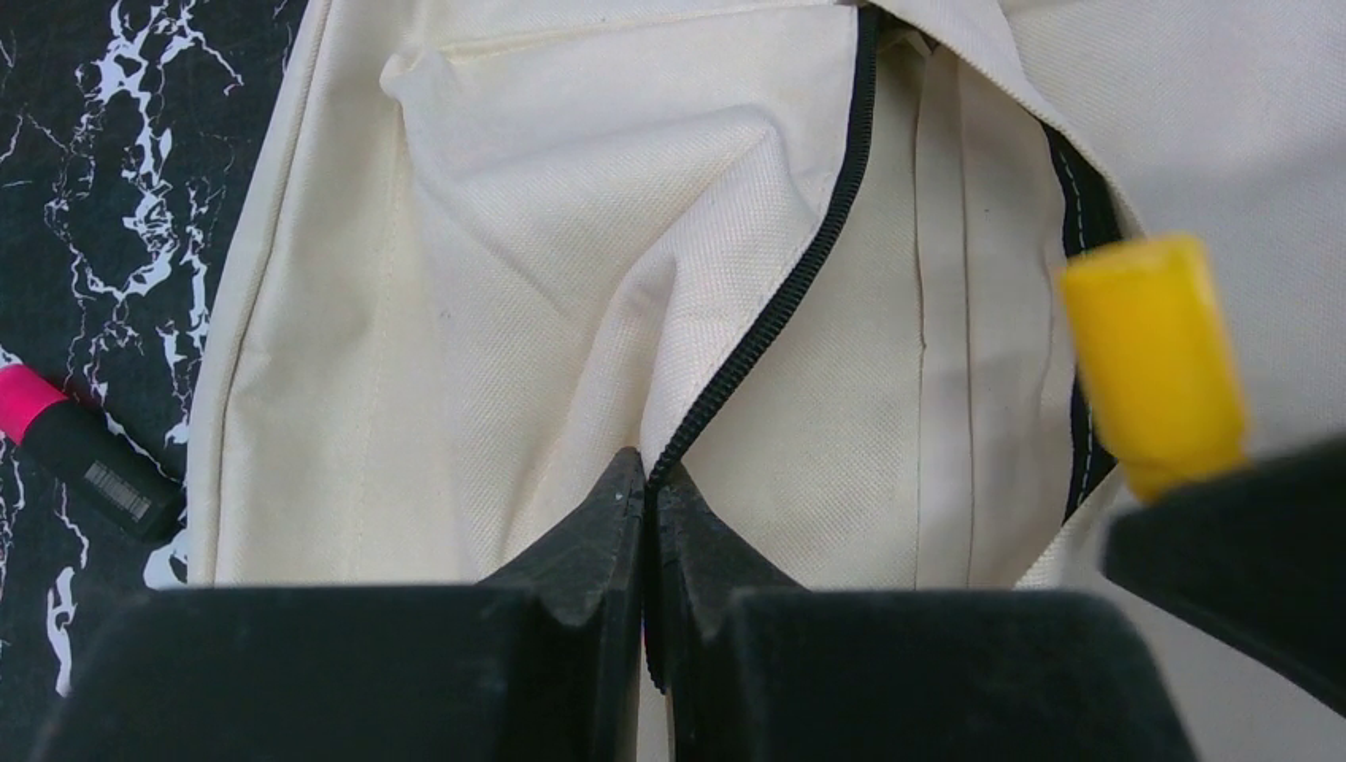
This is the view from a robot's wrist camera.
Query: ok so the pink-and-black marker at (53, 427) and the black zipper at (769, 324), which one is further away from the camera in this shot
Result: pink-and-black marker
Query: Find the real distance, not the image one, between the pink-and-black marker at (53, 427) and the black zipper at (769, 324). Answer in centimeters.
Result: 31.7
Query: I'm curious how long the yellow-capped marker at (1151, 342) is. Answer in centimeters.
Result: 4.0
